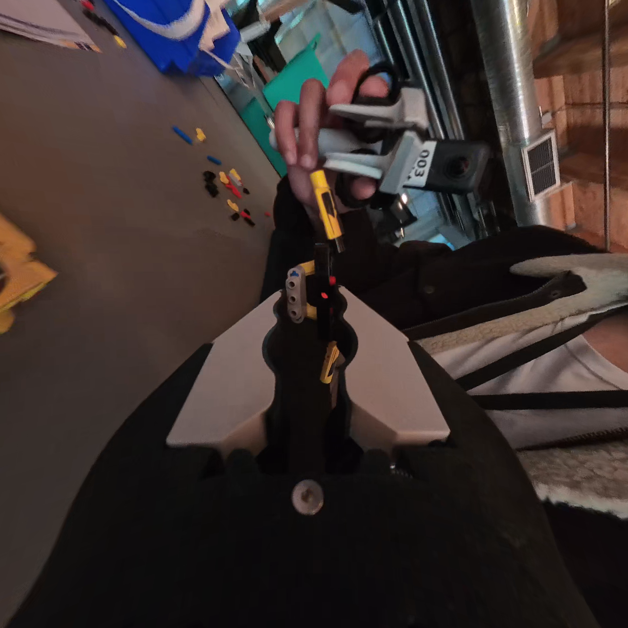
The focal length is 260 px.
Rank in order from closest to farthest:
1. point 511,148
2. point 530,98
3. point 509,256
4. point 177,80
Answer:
point 509,256 < point 177,80 < point 530,98 < point 511,148

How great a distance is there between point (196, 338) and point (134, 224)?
0.319 feet

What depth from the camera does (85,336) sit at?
0.136m

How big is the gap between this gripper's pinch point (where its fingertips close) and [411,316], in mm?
248

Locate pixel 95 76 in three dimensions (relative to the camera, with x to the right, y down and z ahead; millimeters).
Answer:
(-200, -217, 241)

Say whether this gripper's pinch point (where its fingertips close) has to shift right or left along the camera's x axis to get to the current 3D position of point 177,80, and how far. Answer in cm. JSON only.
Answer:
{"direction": "left", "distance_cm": 20.8}

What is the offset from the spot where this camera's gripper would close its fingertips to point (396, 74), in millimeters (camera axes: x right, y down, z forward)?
(56, -149, 26)

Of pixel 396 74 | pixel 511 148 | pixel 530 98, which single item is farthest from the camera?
pixel 511 148

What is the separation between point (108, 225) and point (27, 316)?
8.6cm

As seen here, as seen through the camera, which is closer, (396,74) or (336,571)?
(336,571)

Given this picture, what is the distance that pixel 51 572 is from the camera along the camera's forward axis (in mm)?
44

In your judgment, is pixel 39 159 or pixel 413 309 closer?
pixel 39 159

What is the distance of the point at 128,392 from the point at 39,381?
0.118 feet

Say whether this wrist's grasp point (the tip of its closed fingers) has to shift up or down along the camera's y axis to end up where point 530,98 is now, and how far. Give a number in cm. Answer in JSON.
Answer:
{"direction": "up", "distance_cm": 226.8}

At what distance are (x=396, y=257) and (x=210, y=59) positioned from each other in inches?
17.22

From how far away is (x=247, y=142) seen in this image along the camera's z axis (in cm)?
57.2

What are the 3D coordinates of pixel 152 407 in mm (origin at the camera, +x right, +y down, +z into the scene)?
(-43, 25, 71)

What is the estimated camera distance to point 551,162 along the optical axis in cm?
309.8

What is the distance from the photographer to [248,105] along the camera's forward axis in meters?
0.785

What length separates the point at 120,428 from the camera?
65mm

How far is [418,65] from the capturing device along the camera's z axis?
4.554m

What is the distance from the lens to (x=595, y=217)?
11.393 feet

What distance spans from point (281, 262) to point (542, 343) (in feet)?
1.050

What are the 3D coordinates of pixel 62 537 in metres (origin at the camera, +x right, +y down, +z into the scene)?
(-0.046, 0.041, 0.048)

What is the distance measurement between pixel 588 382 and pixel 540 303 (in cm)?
9.1

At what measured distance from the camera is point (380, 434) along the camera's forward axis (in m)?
0.066

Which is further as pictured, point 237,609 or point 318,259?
point 318,259
